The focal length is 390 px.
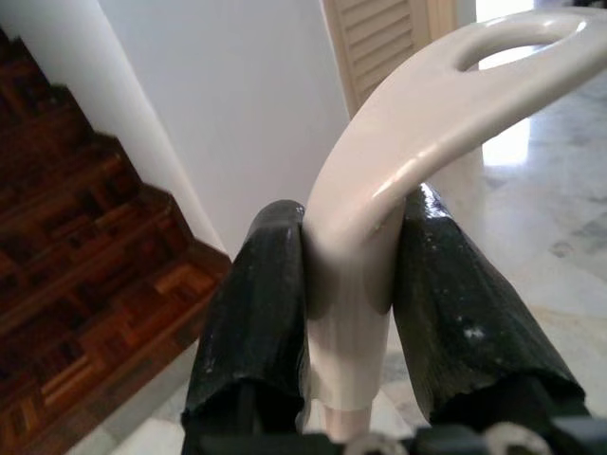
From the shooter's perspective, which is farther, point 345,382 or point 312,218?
point 345,382

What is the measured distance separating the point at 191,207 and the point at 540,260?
0.93 meters

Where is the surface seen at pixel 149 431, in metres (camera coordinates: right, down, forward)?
(-0.379, 0.508, 0.933)

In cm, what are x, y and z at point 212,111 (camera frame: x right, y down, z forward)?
(-22.0, -26.8, 91.9)

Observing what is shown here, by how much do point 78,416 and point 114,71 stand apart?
2.572ft

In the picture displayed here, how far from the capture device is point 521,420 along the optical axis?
81 mm

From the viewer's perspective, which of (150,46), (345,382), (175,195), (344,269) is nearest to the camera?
(344,269)

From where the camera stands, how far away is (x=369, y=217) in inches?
2.49

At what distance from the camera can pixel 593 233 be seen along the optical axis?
102.9 cm

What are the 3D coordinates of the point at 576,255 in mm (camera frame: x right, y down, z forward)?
(697, 82, 986)

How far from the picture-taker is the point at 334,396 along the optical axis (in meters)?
0.10

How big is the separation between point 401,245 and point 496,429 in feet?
0.16

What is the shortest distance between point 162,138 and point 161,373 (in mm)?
584

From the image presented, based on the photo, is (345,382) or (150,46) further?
(150,46)

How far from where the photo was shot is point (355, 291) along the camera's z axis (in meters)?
0.08

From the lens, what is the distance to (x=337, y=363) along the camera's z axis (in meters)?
0.10

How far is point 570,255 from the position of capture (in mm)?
992

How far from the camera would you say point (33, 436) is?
826mm

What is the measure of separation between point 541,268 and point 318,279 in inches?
43.13

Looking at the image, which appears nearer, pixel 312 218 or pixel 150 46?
pixel 312 218

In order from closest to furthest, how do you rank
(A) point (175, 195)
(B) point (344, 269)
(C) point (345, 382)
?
(B) point (344, 269)
(C) point (345, 382)
(A) point (175, 195)

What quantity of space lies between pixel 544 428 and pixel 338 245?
5.7 cm

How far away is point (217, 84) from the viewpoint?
91.2 cm
